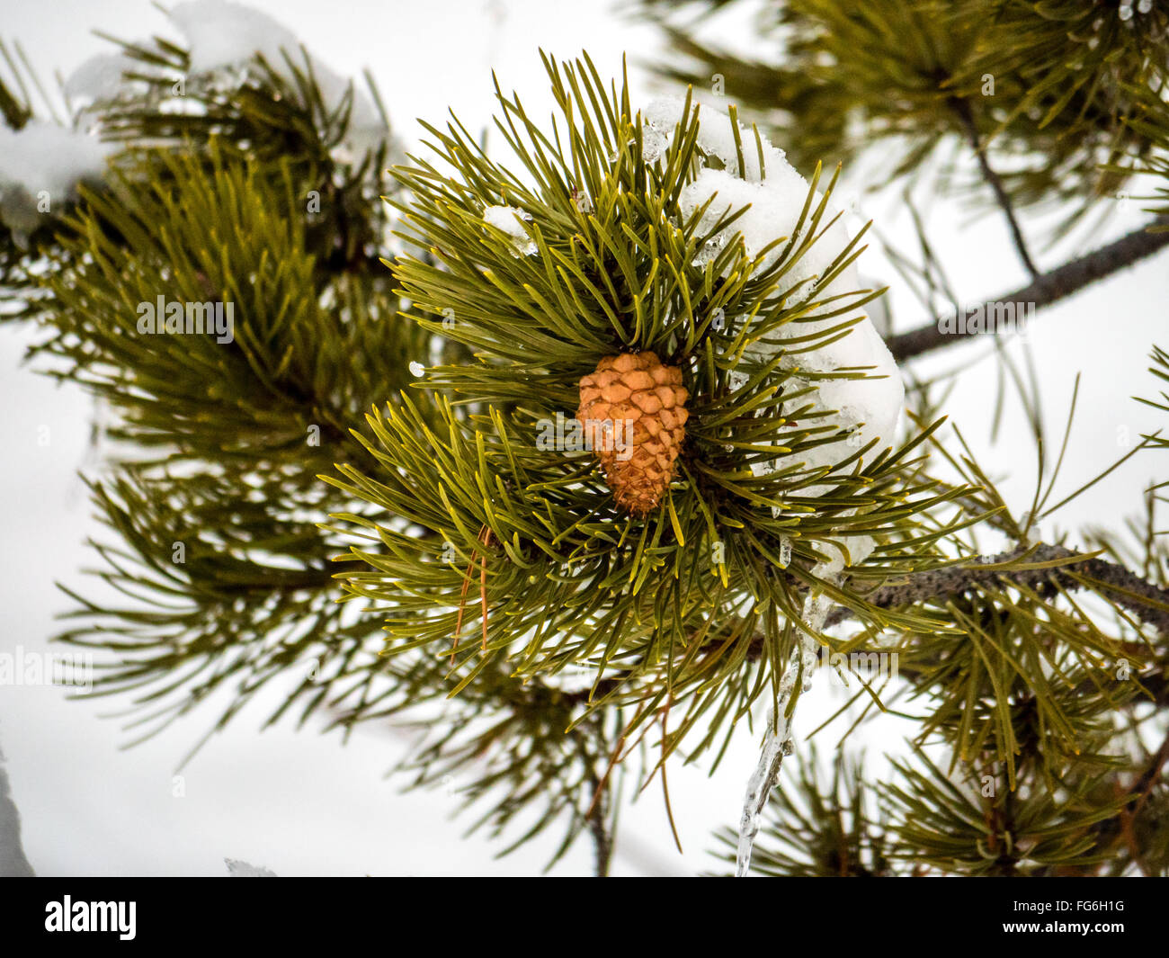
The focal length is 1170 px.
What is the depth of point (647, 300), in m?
0.304
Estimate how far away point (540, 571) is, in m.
0.314
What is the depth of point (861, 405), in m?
0.316
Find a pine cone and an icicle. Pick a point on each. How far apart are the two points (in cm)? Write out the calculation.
Pine cone: pixel (635, 425), depth ≈ 30.1 cm
Icicle: pixel (779, 731), depth ≈ 32.6 cm
Offset in the image plane ≈ 9.4 cm
Depth offset = 32.6 - 30.1 = 2.5 cm
Distance = sqrt(offset in the image plane^2 + depth offset^2) = sqrt(9.4^2 + 2.5^2) = 9.7 cm
